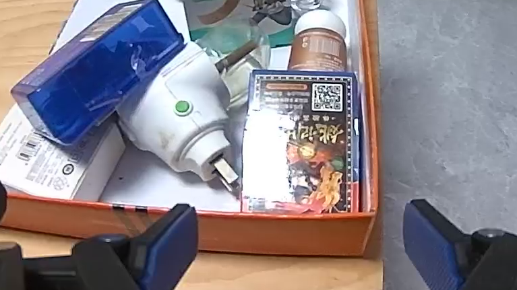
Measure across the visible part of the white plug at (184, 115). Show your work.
True span ≈ 6.7 cm
Edges: (152, 79), (235, 173)
Span in the image = √((235 - 152)² + (173 - 79)²) = 125 px
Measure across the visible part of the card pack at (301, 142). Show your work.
True span ≈ 5.9 cm
Edges: (243, 142), (359, 142)
Span in the image = 359 - 243 = 116 px
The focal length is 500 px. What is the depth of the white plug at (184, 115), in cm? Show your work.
Distance = focal length · true span / span in the image = 500 · 6.7 / 125 = 26.8 cm
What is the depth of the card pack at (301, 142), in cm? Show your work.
Distance = focal length · true span / span in the image = 500 · 5.9 / 116 = 25.4 cm
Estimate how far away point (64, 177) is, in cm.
24.8
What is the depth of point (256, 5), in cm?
32.2
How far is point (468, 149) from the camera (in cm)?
77.0
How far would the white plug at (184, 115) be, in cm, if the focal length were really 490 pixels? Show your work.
Distance = focal length · true span / span in the image = 490 · 6.7 / 125 = 26.3 cm
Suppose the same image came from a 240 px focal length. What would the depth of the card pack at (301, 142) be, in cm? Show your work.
Distance = focal length · true span / span in the image = 240 · 5.9 / 116 = 12.2 cm
